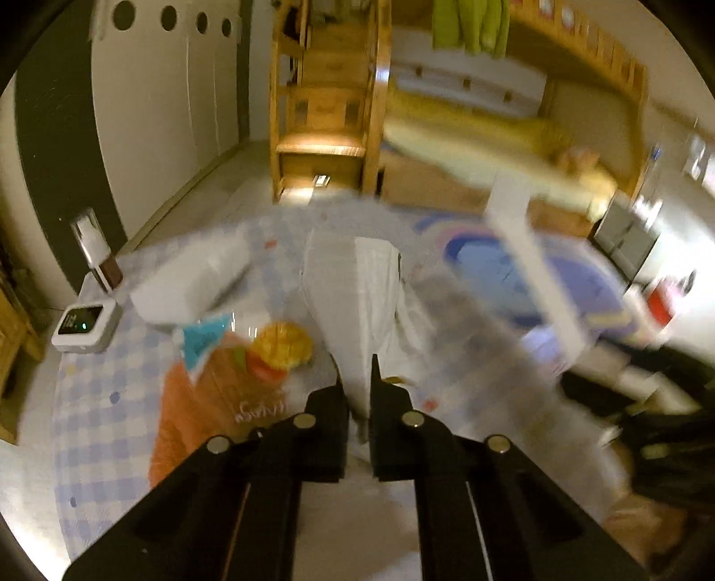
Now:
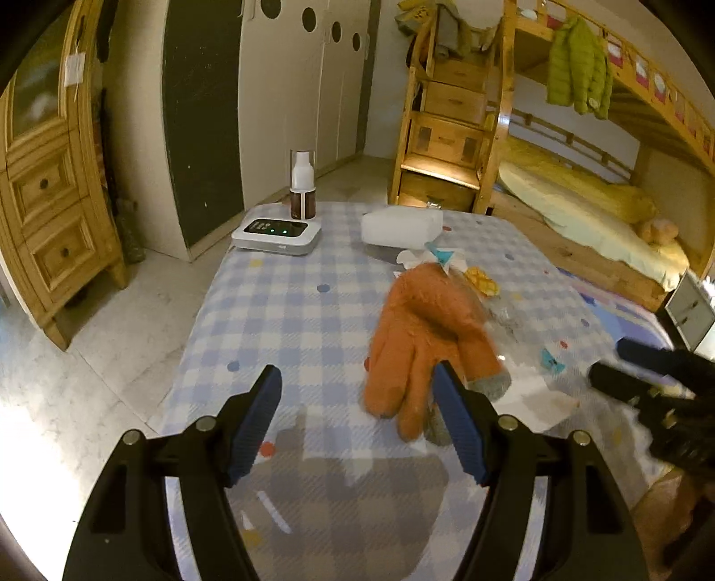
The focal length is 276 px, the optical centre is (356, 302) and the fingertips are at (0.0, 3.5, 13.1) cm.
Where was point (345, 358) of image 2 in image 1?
[135, 492]
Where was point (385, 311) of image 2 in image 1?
[160, 426]
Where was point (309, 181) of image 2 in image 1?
[101, 247]
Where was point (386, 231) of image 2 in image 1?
[156, 305]
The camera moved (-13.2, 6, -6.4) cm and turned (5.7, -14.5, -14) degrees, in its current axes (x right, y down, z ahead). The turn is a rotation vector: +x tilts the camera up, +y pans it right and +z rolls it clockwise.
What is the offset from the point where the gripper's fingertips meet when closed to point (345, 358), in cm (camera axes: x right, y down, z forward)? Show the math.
Match in image 1: (135, 492)
Lens distortion: too large to triangulate
Estimated depth ≈ 18.9 cm
Right of the camera = (x - centre x) * depth / focal length = (345 - 356) * 18.9 / 276 = -0.8 cm
Down from the camera = (y - centre y) * depth / focal length = (358 - 302) * 18.9 / 276 = 3.8 cm
Offset = (right, down, depth) - fingertips = (-0.8, 3.8, 18.9) - (0.0, 3.5, 13.1) = (-0.8, 0.3, 5.8) cm
Would closing now pinch that exact spot? no
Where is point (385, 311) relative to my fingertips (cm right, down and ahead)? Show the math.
Match in image 1: (160, 426)
Lens distortion: too large to triangulate
Estimated depth ≈ 21.5 cm
Right of the camera = (x - centre x) * depth / focal length = (385 - 356) * 21.5 / 276 = 2.3 cm
Down from the camera = (y - centre y) * depth / focal length = (311 - 302) * 21.5 / 276 = 0.7 cm
Offset = (right, down, depth) - fingertips = (2.3, 0.7, 21.5) - (0.0, 3.5, 13.1) = (2.3, -2.8, 8.4) cm
Would closing now pinch that exact spot? no
